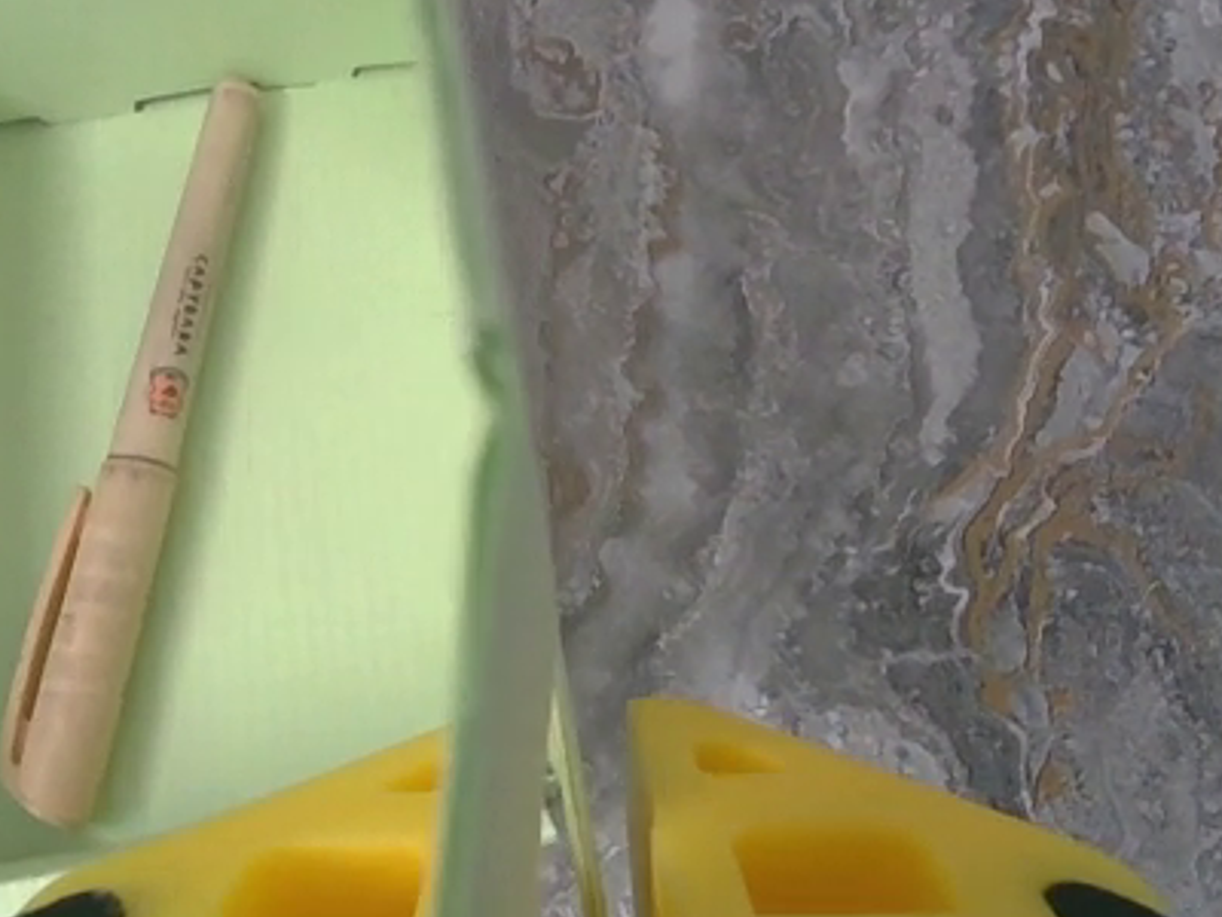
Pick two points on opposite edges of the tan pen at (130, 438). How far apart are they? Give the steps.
Real size ~ 13.5 cm
Edges: (37, 816), (217, 86)
Size in pixels = sqrt((217 - 37)**2 + (816 - 86)**2) = 752 px
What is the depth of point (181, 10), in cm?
22.6
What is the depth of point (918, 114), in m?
0.24
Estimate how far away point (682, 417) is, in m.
0.22
